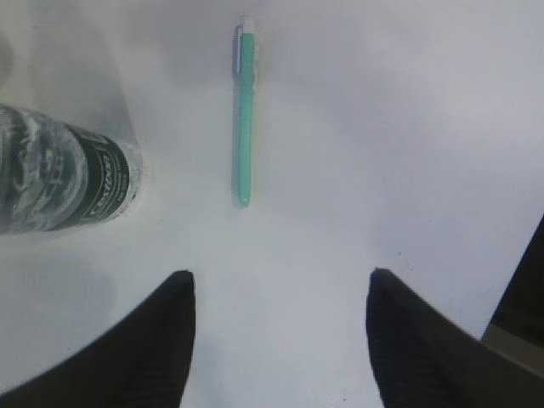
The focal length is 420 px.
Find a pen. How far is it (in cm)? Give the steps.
Location: (246, 29)
Edge pixels: (245, 18), (245, 206)
Span in pixels = 206 − 18 = 188 px
True span ≈ 13.1 cm
Distance = focal length × true span / span in pixels = 420 × 13.1 / 188 = 29.3 cm
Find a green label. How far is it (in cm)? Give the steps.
Location: (104, 195)
Edge pixels: (89, 222), (99, 135)
Span in pixels = √((99 − 89)² + (222 − 135)²) = 88 px
True span ≈ 5.2 cm
Distance = focal length × true span / span in pixels = 420 × 5.2 / 88 = 24.8 cm
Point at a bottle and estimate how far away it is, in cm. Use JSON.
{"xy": [66, 176], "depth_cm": 19.9}
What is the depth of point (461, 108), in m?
0.29
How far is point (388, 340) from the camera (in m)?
0.10
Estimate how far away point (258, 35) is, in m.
0.30
